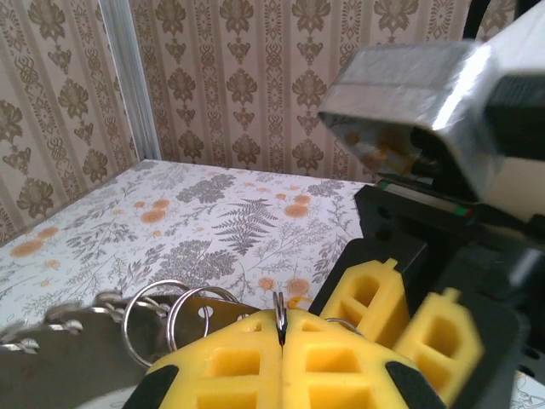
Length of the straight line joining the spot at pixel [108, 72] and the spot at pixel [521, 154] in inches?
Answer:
30.8 inches
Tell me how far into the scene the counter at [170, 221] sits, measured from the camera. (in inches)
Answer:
21.1 inches
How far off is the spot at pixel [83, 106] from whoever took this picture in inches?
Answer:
25.2 inches
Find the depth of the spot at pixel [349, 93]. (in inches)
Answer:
3.6 inches
